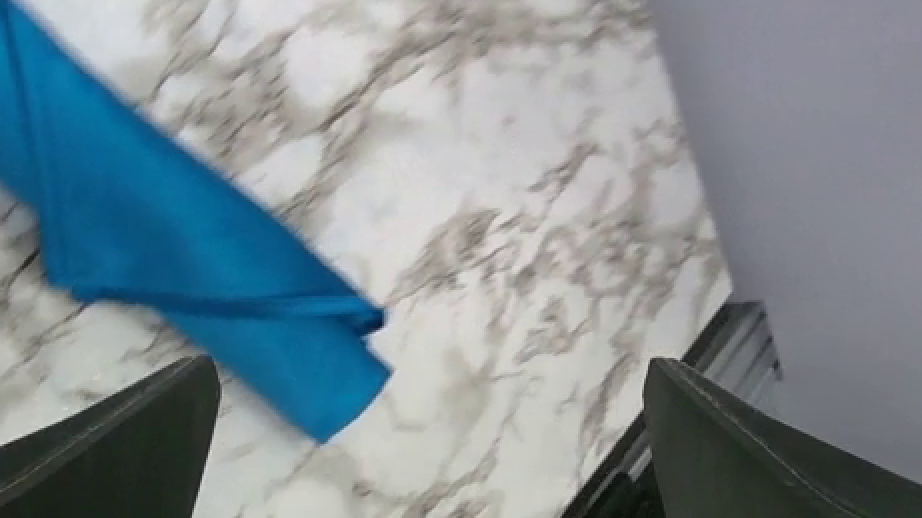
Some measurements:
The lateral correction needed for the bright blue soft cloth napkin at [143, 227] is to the left.
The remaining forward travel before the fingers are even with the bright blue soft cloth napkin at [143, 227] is 5.1 inches.
